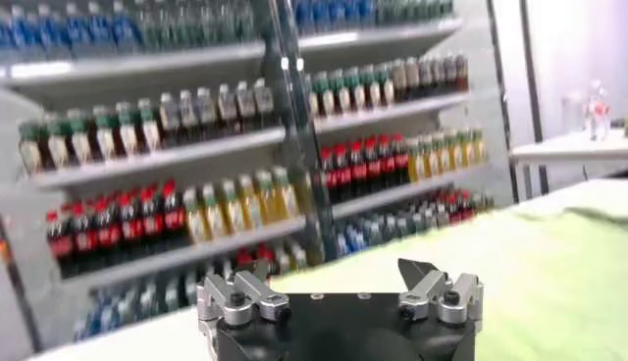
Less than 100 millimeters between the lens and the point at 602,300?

No

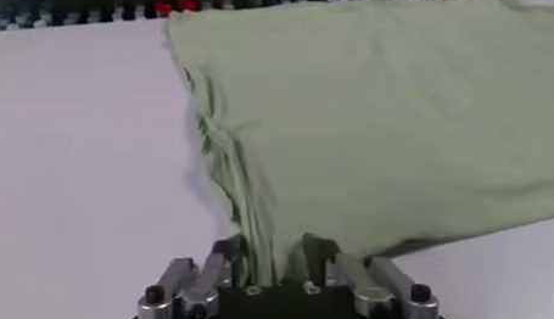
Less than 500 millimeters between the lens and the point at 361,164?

Yes

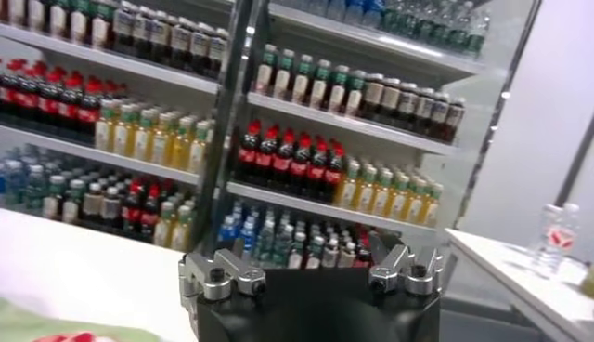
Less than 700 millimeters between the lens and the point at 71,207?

No

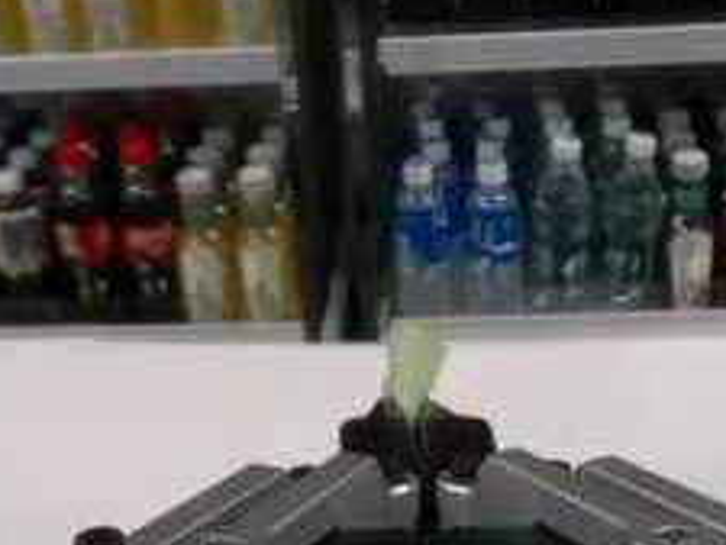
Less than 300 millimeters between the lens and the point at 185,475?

No

